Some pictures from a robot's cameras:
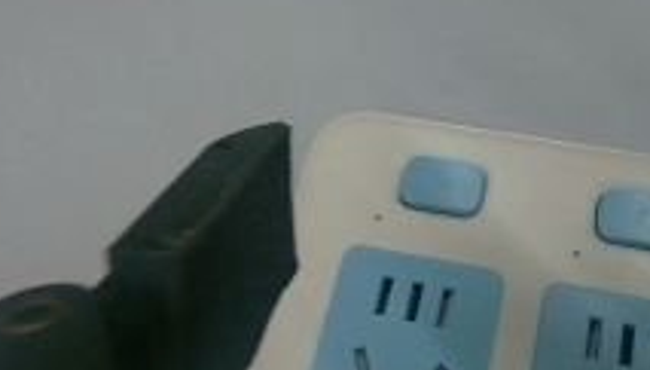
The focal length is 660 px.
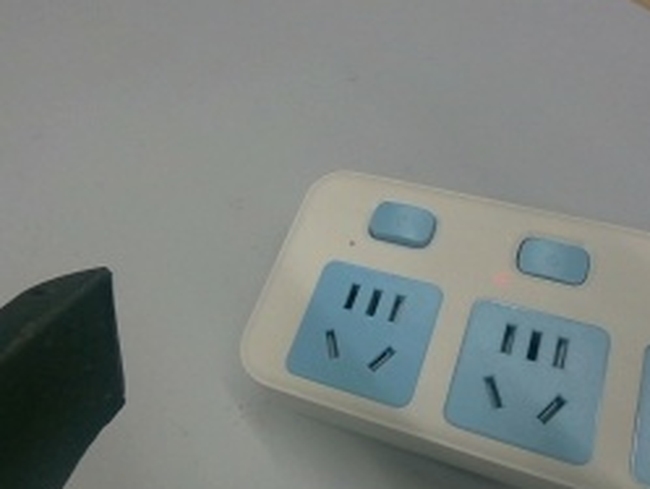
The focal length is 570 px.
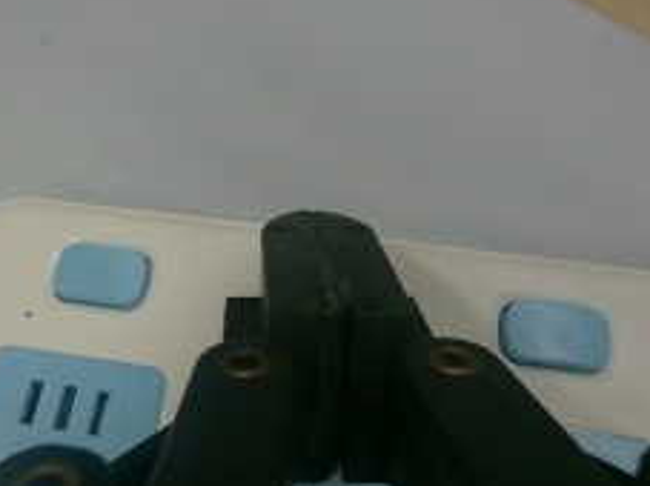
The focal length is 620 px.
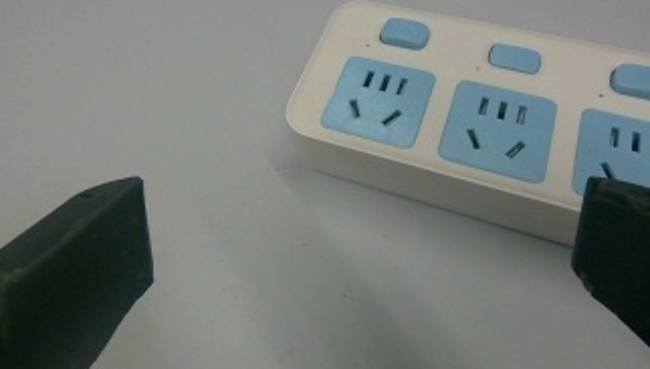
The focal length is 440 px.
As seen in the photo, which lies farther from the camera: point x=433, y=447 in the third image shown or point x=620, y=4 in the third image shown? point x=620, y=4 in the third image shown
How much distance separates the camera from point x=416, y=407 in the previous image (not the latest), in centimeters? 6.9 centimeters
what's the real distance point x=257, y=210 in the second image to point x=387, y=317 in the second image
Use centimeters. 8.1 centimeters
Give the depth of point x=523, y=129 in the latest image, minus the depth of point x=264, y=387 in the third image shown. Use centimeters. 7.8 centimeters
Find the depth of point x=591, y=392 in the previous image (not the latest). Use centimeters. 11.2 centimeters
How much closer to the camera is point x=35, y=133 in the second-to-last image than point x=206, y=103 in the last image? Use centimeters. 3.7 centimeters
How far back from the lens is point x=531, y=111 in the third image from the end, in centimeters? 21.3 centimeters
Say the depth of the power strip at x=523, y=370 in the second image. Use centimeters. 13.6 centimeters
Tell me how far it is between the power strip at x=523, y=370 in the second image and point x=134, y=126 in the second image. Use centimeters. 18.7 centimeters
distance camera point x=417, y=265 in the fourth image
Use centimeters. 15.8 centimeters
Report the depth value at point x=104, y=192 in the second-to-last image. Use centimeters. 15.7 centimeters
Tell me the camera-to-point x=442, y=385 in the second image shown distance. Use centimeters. 13.8 centimeters
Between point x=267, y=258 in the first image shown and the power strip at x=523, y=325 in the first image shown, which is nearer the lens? point x=267, y=258 in the first image shown
